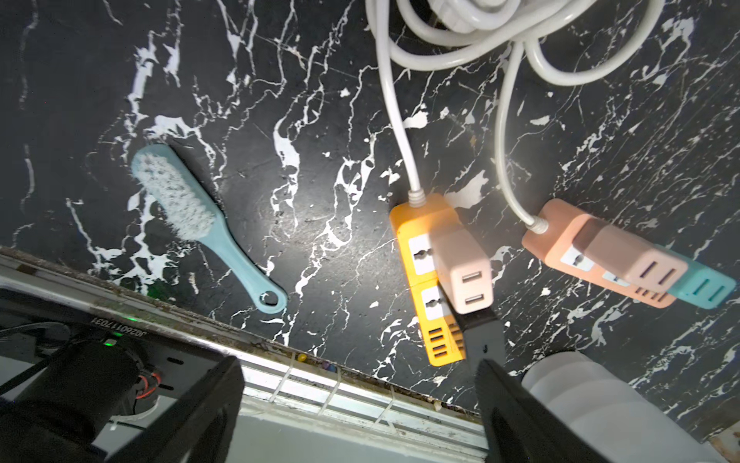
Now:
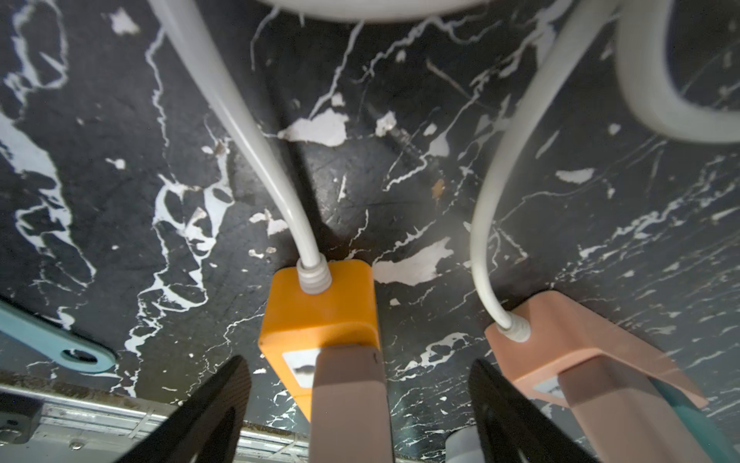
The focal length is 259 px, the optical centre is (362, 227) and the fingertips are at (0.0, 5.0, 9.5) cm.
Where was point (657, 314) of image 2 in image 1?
[636, 209]
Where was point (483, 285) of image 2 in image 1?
[510, 197]
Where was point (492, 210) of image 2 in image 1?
[502, 147]
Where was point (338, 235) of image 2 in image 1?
[424, 179]
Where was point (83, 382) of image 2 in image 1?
[259, 331]
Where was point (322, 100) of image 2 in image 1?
[416, 107]
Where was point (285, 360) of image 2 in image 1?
[409, 247]
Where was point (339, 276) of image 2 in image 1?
[429, 199]
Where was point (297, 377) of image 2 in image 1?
[415, 263]
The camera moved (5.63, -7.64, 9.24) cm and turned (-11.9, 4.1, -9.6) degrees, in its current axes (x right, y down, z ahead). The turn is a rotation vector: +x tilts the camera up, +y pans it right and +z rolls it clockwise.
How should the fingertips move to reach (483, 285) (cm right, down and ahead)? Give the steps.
Same point in image 1: (510, 197)
Lens distortion: small
With the camera's turn undone = (510, 197) rotated by (11.9, -4.1, 9.6) degrees = (498, 167)
Parallax in y = 167 - 285 = -118 px
Pixels from centre = 167 - 227 = -60 px
Depth = (focal length * move down - pixels from centre * move ahead) / parallax = (259 * (-7.64) - (-60) * 9.24) / (-118) = (-1978.76 - (-554.4)) / (-118) = -1424.36 / (-118) = 12.1 cm
Right of the camera ~ 5.7 cm
Down from the camera ~ 2.5 cm
From the fingertips = (right, down, depth) - fingertips = (5.7, 2.5, 12.1) - (0.0, 5.0, 9.5) = (5.7, -2.5, 2.6) cm
Between the fingers? no
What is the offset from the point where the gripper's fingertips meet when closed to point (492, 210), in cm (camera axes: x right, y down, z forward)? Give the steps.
Same point in image 1: (502, 147)
Lens distortion: small, but non-square pixels can throw off triangulation
Depth by eye ~ 9.9 cm
Right of the camera = (x - centre x) * depth / focal length = (492 - 362) * 9.9 / 259 = 5.0 cm
Down from the camera = (y - centre y) * depth / focal length = (210 - 227) * 9.9 / 259 = -0.6 cm
From the fingertips = (right, down, depth) - fingertips = (5.0, -0.6, 9.9) - (0.0, 5.0, 9.5) = (5.0, -5.6, 0.4) cm
Between the fingers? no
